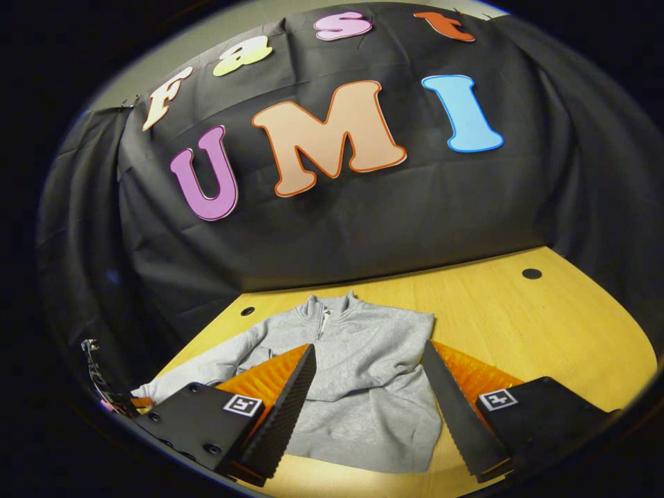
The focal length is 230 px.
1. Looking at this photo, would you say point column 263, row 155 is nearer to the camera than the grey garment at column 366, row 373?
no
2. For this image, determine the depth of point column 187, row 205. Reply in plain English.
It's 660 mm away.
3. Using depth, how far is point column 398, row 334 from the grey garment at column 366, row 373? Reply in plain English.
approx 100 mm
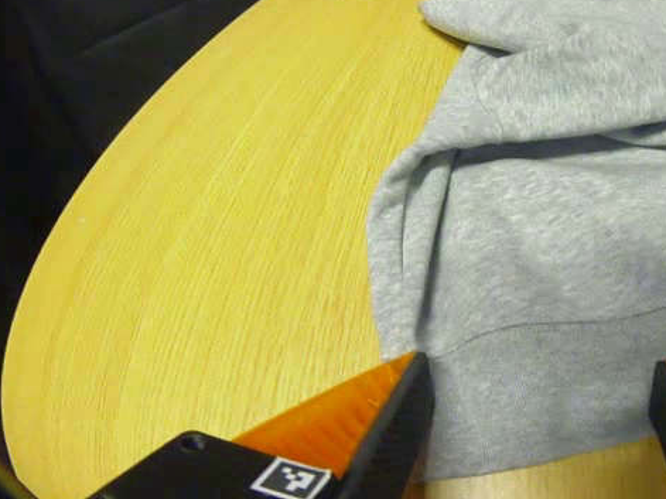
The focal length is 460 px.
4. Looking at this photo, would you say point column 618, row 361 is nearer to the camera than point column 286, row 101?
yes
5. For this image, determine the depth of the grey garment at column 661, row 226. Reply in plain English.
It's 136 mm away.
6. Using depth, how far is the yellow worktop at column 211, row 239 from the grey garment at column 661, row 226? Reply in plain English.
approx 208 mm
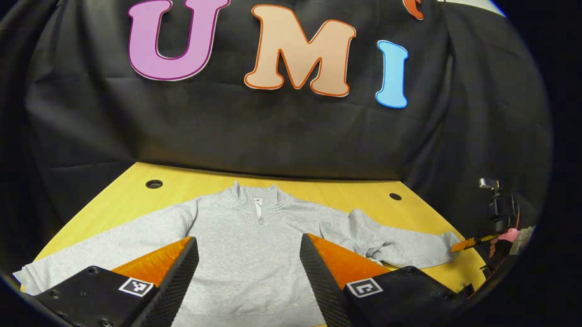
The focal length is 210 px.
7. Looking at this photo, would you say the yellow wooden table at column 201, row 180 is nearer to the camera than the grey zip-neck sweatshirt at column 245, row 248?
no
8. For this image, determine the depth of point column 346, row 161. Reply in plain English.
It's 676 mm away.
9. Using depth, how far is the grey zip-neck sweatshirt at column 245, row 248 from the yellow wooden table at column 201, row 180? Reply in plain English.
approx 300 mm
